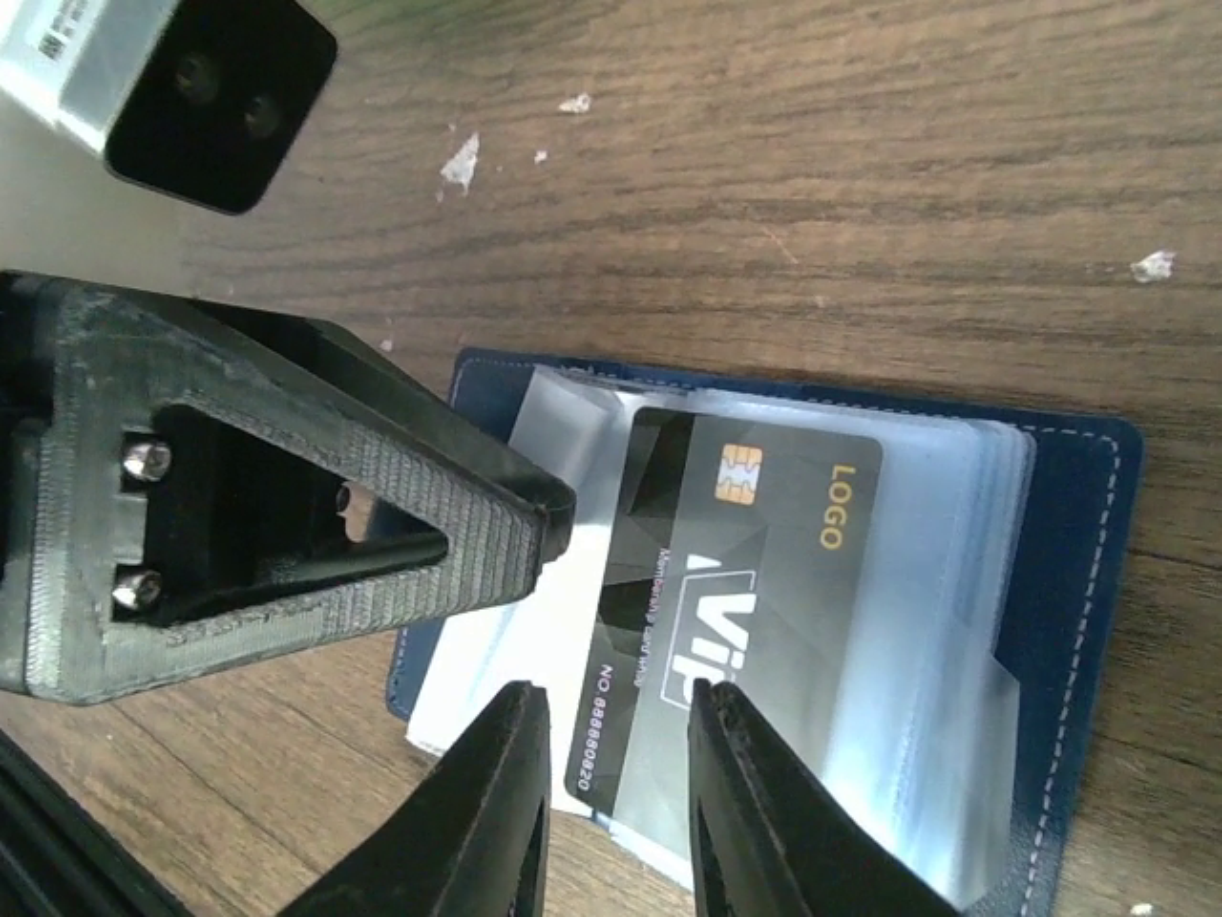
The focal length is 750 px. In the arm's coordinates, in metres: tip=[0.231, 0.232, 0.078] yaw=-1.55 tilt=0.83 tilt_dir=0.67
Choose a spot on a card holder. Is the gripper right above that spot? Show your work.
Card holder: at (1089, 457)
Where the gripper would land: (770, 689)
Error right in the image ≈ 0.054 m
Error up in the image ≈ 0.038 m
Image right, in the arm's axes = (cos(yaw), sin(yaw)) = (cos(-1.55), sin(-1.55)) = (0.021, -1.000)
Image up, in the arm's axes = (-sin(yaw), cos(yaw)) = (1.000, 0.021)
Move = error right × image right + error up × image up = 0.054 × (0.021, -1.000) + 0.038 × (1.000, 0.021) = (0.039, -0.053) m
New position = tip + move = (0.231, 0.232) + (0.039, -0.053) = (0.270, 0.179) m
Distance to move = √(0.039² + (-0.053)²) = 0.066 m
Lined up (within 0.02 m)? 0.066 ≥ 0.02, so no
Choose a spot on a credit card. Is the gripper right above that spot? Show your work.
Credit card: at (739, 530)
Where the gripper would land: (770, 689)
Error right in the image ≈ -0.004 m
Error up in the image ≈ 0.029 m
Image right, in the arm's axes = (cos(yaw), sin(yaw)) = (cos(-1.55), sin(-1.55)) = (0.021, -1.000)
Image up, in the arm's axes = (-sin(yaw), cos(yaw)) = (1.000, 0.021)
Move = error right × image right + error up × image up = -0.004 × (0.021, -1.000) + 0.029 × (1.000, 0.021) = (0.029, 0.005) m
New position = tip + move = (0.231, 0.232) + (0.029, 0.005) = (0.260, 0.237) m
Distance to move = √(0.029² + 0.005²) = 0.029 m
Lined up (within 0.02 m)? 0.029 ≥ 0.02, so no
